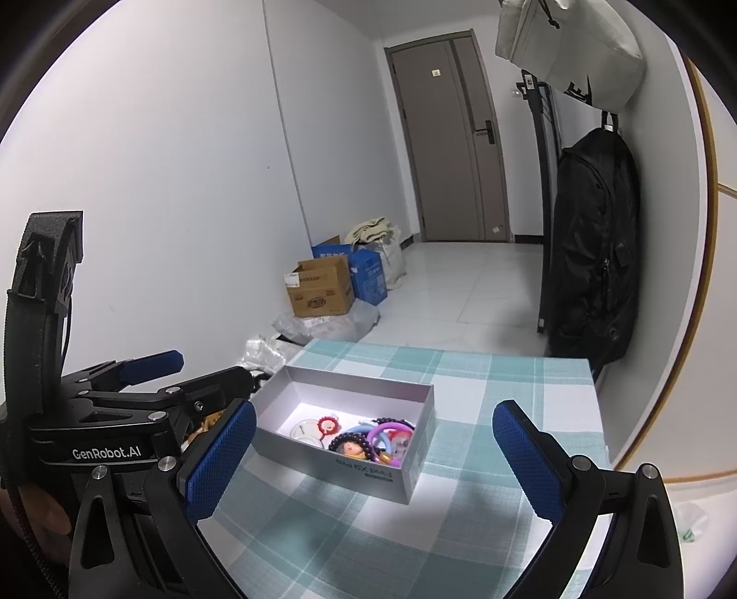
How far does the point at (435,308) sit from the point at (237,100), in mm? Just the number. Answer: 1404
How much distance separates the camera from the point at (236,440), in mm? Just the number. Answer: 83
The point at (384,517): less than 86 millimeters from camera? Answer: No.
Can you tell how far the point at (435,308) is from the camera, in mm? Just the number. Answer: 1416
Give me the difference in range between the point at (270,296) and the point at (172,227), the first being farther. I need it in mm. Just the number. Answer: 454
Depth reading at the point at (237,100), in mm? Just the number. Answer: 864
Can you tell how far the point at (185,352) is from the camera, in mm? Just the number. Answer: 885
